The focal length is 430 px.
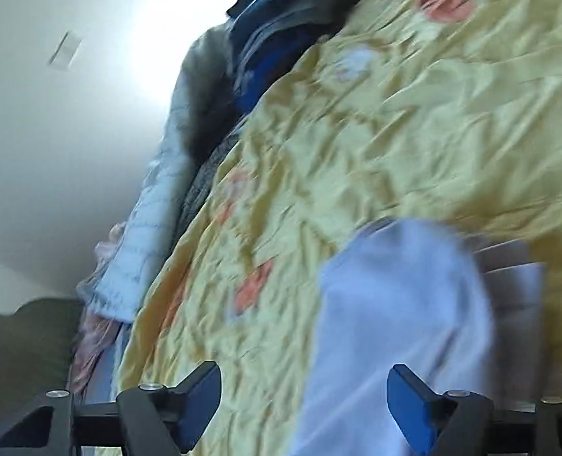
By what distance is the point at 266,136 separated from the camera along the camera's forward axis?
58.9cm

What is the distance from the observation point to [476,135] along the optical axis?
25.7 centimetres

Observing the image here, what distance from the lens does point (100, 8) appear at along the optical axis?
1743mm

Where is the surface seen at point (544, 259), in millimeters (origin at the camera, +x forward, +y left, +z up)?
(178, -126, -12)

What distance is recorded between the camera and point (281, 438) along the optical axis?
289 millimetres

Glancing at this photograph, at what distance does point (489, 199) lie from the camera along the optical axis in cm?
22.6

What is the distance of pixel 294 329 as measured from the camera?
0.342 m

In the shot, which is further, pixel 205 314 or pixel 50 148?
pixel 50 148

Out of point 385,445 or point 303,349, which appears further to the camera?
point 303,349

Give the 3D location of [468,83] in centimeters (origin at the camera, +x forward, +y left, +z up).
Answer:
(29.1, -13.8, 11.2)

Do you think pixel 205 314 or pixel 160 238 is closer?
pixel 205 314

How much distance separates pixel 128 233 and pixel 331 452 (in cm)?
109.9

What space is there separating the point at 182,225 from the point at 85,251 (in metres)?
1.452

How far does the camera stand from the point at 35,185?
1.972m

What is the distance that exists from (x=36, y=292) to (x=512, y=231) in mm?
2455

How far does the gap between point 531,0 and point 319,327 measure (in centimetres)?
30.6

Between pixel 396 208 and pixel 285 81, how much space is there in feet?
1.240

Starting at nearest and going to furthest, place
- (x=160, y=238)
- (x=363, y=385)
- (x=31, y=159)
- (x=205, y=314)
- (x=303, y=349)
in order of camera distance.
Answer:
(x=363, y=385)
(x=303, y=349)
(x=205, y=314)
(x=160, y=238)
(x=31, y=159)

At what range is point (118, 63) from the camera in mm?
1868

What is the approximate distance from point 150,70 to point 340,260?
1.934 metres

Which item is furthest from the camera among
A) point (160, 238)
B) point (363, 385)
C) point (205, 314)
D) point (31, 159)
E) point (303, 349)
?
point (31, 159)

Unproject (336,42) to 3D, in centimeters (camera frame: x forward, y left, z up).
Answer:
(56.6, -7.4, 26.4)

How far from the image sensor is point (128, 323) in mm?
1074
